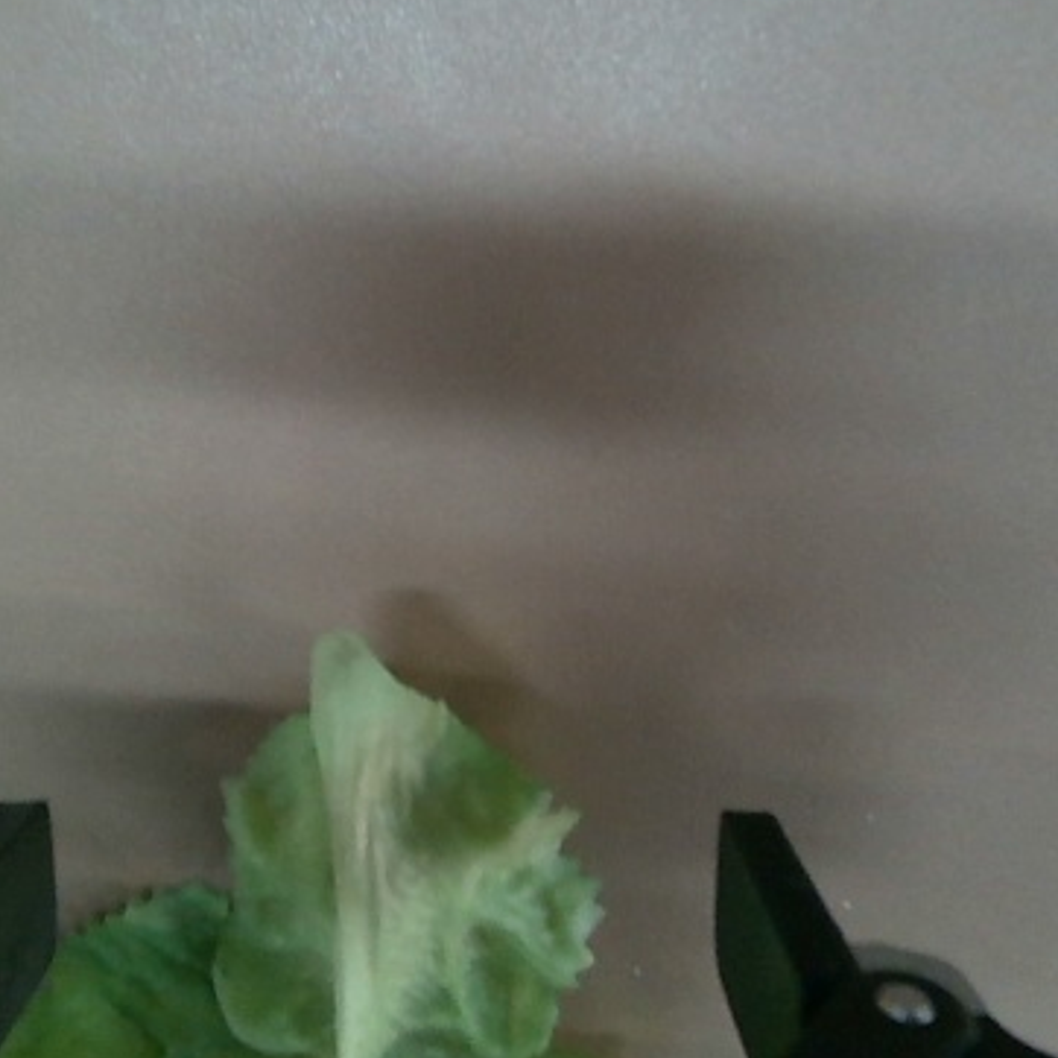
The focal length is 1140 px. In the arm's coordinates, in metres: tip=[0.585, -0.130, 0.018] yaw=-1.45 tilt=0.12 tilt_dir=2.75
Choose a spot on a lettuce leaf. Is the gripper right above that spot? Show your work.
Lettuce leaf: at (393, 948)
Spot straight below the gripper: (394, 837)
Offset right in the image: about 0.000 m
Offset up in the image: about -0.019 m
Image right, in the arm's axes = (cos(yaw), sin(yaw)) = (cos(-1.45), sin(-1.45)) = (0.121, -0.993)
Image up, in the arm's axes = (-sin(yaw), cos(yaw)) = (0.993, 0.121)
Move = offset right * image right + offset up * image up = 0.000 * (0.121, -0.993) + (-0.019) * (0.993, 0.121) = (-0.019, -0.002) m
Target = tip + move = (0.585, -0.130) + (-0.019, -0.002) = (0.566, -0.132) m
Length of the move = sqrt((-0.019)^2 + (-0.002)^2) = 0.019 m
Lined up (within 0.02 m)? 0.019 < 0.02, so yes
